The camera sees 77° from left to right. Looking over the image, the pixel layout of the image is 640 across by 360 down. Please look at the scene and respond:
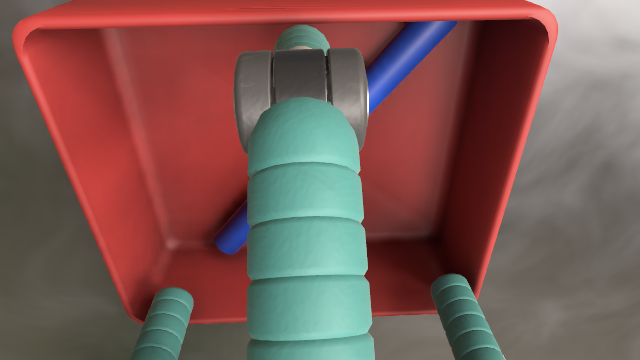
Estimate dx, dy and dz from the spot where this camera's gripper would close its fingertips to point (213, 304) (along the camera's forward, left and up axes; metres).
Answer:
(0.023, 0.038, -0.032)

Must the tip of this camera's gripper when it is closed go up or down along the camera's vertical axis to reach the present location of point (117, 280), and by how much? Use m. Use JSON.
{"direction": "down", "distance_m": 0.018}

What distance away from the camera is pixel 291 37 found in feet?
0.278

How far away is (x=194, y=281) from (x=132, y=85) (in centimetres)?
8.0

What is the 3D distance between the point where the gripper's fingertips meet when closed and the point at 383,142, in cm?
4.9

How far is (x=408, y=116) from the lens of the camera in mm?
152

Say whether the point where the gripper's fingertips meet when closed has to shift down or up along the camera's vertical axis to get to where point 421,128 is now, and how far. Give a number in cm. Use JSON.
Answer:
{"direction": "up", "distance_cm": 3.6}

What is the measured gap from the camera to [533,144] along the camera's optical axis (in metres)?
0.165

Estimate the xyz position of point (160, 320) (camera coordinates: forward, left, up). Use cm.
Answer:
(13.0, 5.2, -4.5)

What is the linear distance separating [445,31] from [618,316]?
0.693ft

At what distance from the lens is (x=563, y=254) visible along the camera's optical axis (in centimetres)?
20.1

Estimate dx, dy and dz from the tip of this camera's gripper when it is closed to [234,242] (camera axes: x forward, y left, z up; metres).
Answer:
(0.036, 0.032, -0.010)

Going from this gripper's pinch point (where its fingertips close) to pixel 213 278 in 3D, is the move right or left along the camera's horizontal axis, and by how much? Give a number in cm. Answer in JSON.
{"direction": "left", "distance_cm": 4.1}

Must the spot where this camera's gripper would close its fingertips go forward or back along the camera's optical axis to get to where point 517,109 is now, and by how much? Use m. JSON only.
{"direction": "back", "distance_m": 0.020}

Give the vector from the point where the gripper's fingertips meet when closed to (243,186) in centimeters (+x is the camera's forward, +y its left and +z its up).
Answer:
(3.5, 2.8, 1.4)

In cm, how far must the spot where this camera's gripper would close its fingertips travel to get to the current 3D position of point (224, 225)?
5.4

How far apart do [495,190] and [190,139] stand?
0.110m

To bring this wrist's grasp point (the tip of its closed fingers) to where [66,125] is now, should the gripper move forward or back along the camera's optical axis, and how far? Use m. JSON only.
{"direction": "back", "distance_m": 0.023}

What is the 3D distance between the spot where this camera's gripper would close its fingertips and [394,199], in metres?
0.055

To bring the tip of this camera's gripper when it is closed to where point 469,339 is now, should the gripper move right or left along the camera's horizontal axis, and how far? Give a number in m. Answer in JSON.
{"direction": "right", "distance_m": 0.049}
